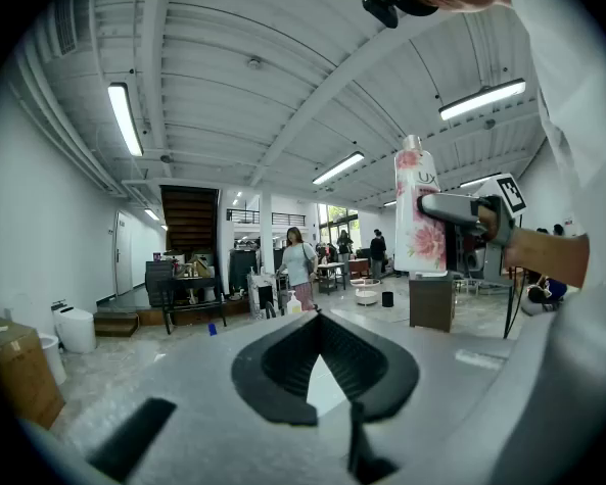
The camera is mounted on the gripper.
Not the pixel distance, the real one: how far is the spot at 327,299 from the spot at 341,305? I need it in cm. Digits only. 54.7
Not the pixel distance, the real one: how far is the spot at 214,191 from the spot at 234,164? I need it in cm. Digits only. 108.3
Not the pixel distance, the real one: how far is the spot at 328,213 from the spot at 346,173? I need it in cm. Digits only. 234.1
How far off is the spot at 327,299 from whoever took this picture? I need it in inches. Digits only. 138.0
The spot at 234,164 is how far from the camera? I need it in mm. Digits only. 2672
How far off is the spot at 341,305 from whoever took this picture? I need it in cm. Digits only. 300.8
